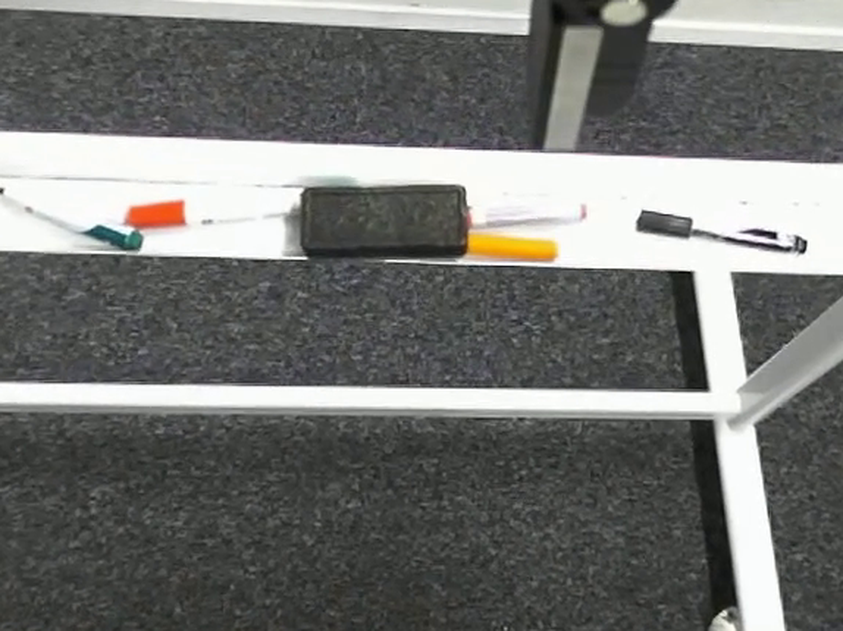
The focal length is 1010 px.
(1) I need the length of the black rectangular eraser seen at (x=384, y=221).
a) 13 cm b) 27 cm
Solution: a
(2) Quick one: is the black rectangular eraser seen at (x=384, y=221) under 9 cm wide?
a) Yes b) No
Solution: a
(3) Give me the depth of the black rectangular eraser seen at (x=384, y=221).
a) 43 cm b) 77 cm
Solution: b
